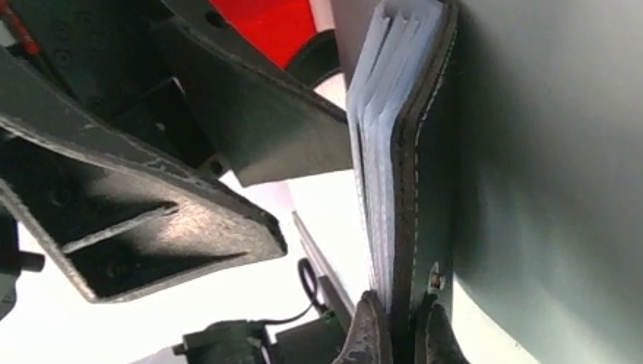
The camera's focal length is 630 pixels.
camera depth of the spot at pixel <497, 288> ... 173 millimeters
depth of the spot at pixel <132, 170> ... 194 millimeters
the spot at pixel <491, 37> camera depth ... 136 millimeters
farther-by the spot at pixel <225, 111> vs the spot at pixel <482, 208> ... 84 millimeters
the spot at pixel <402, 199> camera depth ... 109 millimeters
